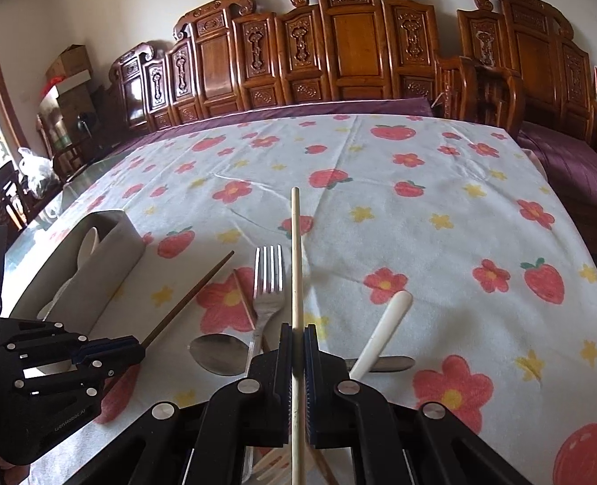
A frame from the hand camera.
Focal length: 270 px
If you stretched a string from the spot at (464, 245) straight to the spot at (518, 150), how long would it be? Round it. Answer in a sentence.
The direct distance between the spot at (464, 245) and the spot at (518, 150) works out to 0.32 metres.

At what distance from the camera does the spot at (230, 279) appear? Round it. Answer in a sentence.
The distance between the lens and the spot at (230, 279) is 0.23 metres.

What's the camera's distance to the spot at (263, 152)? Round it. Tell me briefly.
The depth of the spot at (263, 152) is 0.44 metres.

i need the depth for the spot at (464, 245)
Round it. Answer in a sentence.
From the viewpoint of this photo, the spot at (464, 245) is 0.22 metres away.

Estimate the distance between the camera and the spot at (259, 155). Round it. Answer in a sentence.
Looking through the camera, the spot at (259, 155) is about 0.43 metres away.

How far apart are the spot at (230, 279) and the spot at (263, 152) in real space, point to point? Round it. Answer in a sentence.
The spot at (263, 152) lies at a distance from the spot at (230, 279) of about 0.27 metres.

